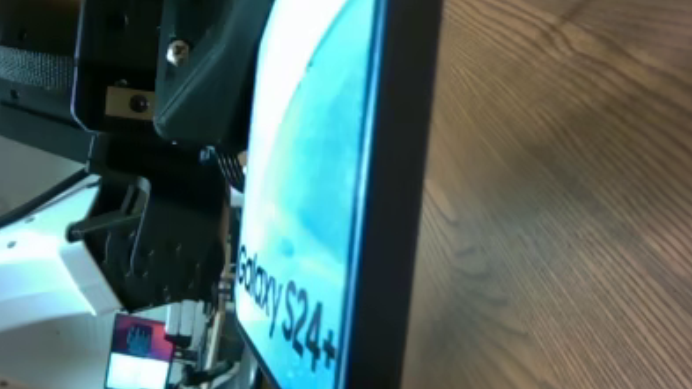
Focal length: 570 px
I'm trying to figure out if the point at (520, 307) or the phone at (328, 162) is closer to the camera. Which?
Answer: The phone at (328, 162).
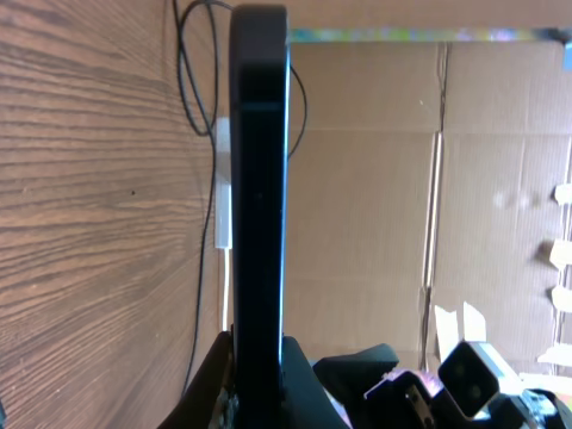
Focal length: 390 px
I'm trying to figure out if the cardboard wall at (454, 178) or the phone at (260, 178) is closer to the camera. Which?
Answer: The phone.
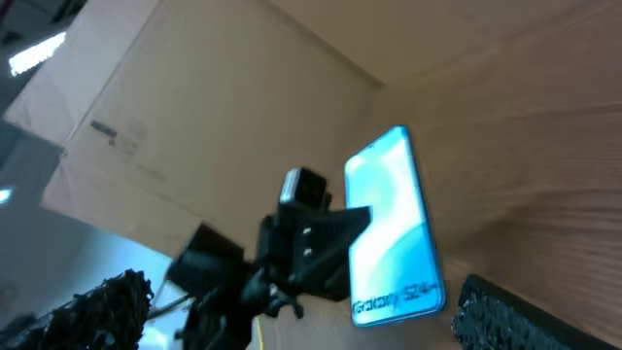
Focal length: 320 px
I'm trying to figure out if the point at (200, 310) or the phone at (393, 224) is closer to the camera. Which?
Answer: The phone at (393, 224).
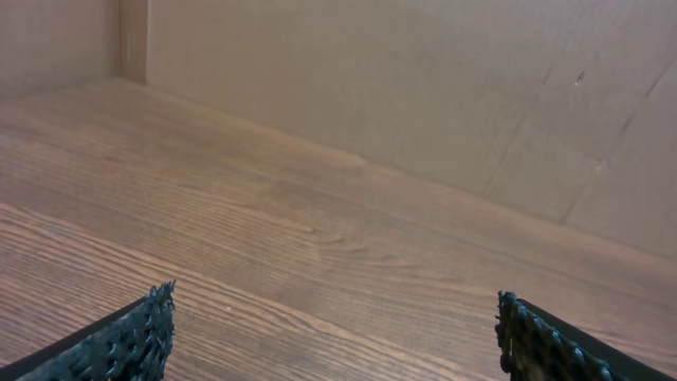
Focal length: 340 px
I'm trying to figure out if the point at (199, 273) or the cardboard wall at (423, 85) is closer to the camera. Which?
Answer: The point at (199, 273).
